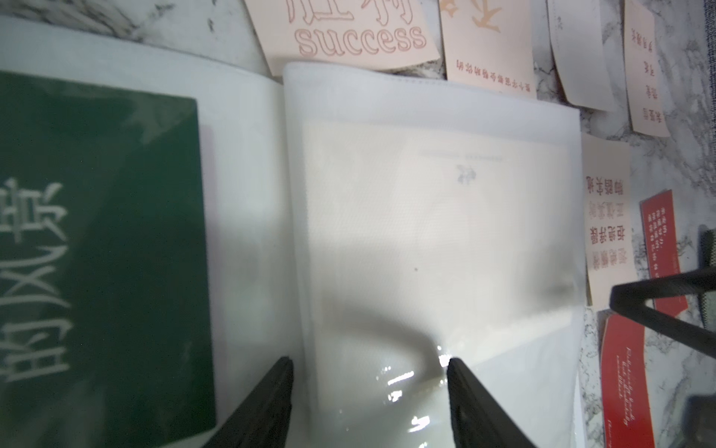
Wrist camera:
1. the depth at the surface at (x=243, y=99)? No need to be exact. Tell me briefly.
Roughly 9 centimeters from the viewpoint.
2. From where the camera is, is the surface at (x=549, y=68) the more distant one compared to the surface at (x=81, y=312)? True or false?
true
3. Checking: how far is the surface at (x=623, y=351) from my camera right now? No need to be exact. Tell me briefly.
24 centimeters.
